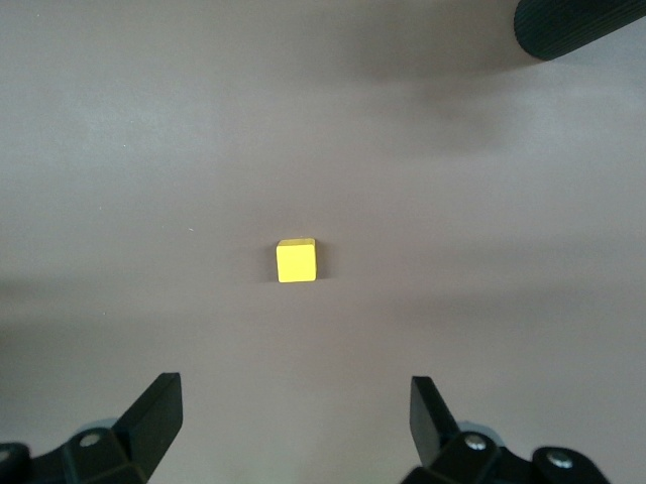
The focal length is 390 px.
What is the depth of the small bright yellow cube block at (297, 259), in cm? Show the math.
Physical size ≈ 5.0 cm
Edges: (277, 261), (315, 259)
Apparent size = √((315 − 277)² + (261 − 259)²) = 38 px
Distance = focal length × physical size ÷ apparent size = 390 × 5.0 ÷ 38 = 51.3 cm
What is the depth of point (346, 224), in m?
0.556
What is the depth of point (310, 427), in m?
0.620
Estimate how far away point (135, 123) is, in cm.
52.8
